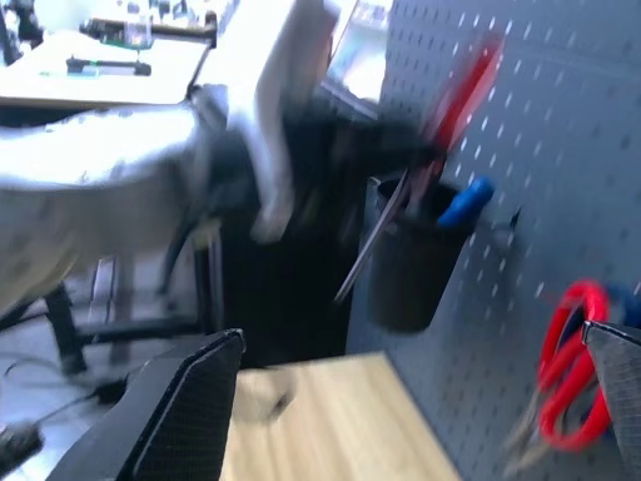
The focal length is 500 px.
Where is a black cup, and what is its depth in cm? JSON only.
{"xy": [417, 253], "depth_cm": 36.9}
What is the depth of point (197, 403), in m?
0.080
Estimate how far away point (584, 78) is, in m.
0.305
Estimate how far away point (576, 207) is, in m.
0.317
